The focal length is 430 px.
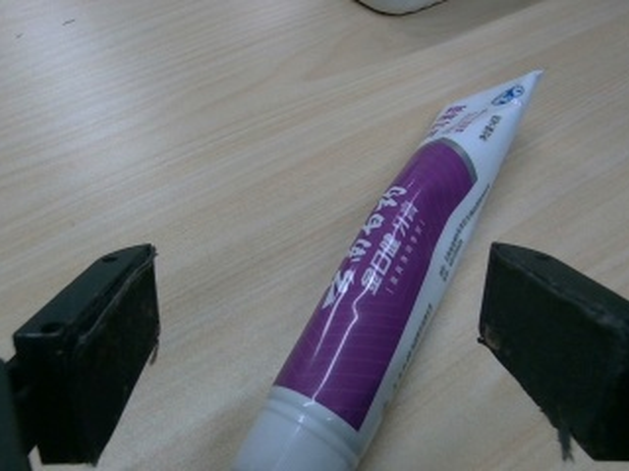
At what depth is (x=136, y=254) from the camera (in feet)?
0.287

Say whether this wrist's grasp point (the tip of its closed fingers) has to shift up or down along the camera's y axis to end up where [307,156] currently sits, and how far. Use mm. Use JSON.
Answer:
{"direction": "up", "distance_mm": 44}

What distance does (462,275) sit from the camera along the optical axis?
160 millimetres

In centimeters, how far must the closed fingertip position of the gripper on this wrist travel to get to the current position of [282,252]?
5.2

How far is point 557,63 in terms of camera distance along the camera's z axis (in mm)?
251

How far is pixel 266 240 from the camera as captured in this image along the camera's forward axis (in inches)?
6.55

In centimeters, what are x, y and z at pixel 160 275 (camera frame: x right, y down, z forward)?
(-5.7, 1.5, 15.5)

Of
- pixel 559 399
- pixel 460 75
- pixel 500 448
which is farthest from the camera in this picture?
pixel 460 75

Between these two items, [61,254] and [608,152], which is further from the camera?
[608,152]

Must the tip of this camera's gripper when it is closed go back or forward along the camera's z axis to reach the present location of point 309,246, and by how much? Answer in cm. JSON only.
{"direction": "forward", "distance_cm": 5.2}

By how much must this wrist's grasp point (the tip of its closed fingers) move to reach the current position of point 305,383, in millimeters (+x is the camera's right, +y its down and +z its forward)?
(-5, 30, -7)

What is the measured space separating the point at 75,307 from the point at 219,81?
0.193 m

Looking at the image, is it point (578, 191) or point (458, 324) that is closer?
point (458, 324)

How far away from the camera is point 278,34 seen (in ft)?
0.874

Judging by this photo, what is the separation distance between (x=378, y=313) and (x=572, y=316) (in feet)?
0.177

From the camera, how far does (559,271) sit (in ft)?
0.267

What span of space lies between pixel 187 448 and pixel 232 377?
24 millimetres

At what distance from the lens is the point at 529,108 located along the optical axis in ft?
0.734

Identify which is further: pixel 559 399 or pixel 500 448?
pixel 500 448

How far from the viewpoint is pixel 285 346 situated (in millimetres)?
140

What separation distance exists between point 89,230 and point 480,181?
5.99 inches

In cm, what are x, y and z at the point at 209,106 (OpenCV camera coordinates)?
(-5.5, -6.7, 21.9)

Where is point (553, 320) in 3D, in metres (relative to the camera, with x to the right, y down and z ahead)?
(0.041, 0.015, 0.076)

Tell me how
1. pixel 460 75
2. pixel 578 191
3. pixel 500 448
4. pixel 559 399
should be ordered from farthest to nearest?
pixel 460 75 → pixel 578 191 → pixel 500 448 → pixel 559 399

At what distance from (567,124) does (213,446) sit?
0.214 metres

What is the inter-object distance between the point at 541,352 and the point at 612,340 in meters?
0.016

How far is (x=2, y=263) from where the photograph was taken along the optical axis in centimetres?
15.7
